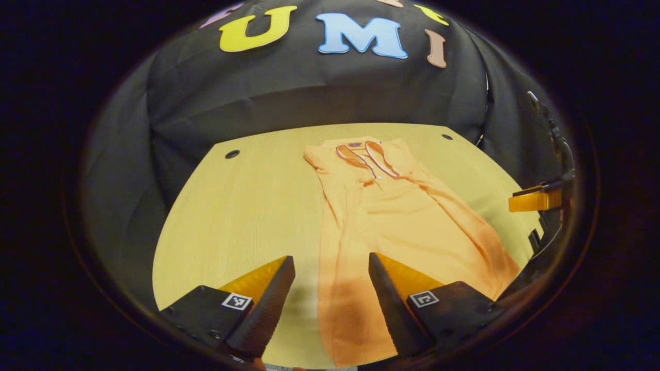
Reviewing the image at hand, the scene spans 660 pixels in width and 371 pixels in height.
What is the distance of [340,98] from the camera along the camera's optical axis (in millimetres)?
615

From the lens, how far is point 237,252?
0.770 feet

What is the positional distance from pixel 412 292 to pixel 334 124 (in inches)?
29.15

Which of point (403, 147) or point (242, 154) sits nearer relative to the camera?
point (403, 147)

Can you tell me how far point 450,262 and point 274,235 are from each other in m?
0.308

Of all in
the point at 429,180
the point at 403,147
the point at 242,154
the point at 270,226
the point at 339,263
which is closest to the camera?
the point at 339,263

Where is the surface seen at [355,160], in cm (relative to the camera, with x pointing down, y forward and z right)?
(-8.0, 40.8, 6.4)

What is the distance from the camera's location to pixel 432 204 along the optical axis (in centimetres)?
29.5

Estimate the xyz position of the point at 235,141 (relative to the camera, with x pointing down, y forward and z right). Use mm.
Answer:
(-239, 625, -419)

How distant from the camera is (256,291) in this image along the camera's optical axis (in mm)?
78

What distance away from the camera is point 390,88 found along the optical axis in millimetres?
593

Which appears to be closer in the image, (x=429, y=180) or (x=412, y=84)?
(x=429, y=180)

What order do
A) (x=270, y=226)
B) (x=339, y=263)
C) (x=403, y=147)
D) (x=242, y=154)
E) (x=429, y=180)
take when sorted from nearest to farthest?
(x=339, y=263)
(x=270, y=226)
(x=429, y=180)
(x=403, y=147)
(x=242, y=154)

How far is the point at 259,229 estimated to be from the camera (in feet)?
0.906

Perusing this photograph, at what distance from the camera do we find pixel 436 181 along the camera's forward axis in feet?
1.120

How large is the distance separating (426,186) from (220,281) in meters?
0.462

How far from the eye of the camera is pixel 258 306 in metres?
0.061

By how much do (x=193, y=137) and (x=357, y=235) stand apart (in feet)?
2.953

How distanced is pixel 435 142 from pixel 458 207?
41.3 cm

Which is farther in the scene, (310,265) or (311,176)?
(311,176)

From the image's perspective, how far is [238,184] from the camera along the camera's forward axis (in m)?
0.386

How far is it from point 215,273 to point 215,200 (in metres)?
0.217

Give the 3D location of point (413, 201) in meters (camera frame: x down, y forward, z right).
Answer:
(0.031, 0.306, 0.171)
